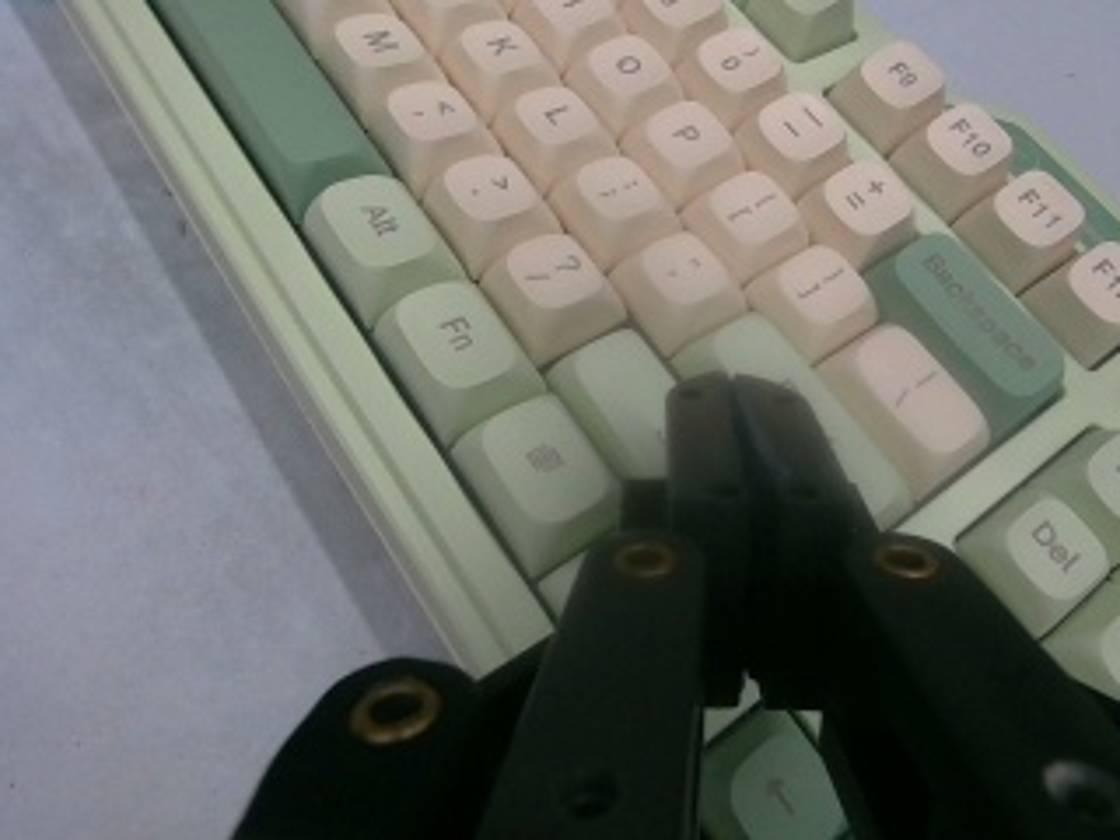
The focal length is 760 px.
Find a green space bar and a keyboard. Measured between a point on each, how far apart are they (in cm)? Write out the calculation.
Green space bar: at (306, 141), depth ≈ 12.2 cm
Keyboard: at (547, 204), depth ≈ 13.1 cm
Difference across the image ≈ 3.8 cm
Depth difference = 13.1 − 12.2 = 0.9 cm
Distance = √(difference across the image² + depth difference²) = √(3.8² + 0.9²) = 3.9 cm
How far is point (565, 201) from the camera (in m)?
0.129
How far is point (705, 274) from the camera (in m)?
0.125
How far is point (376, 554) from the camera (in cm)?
12.2
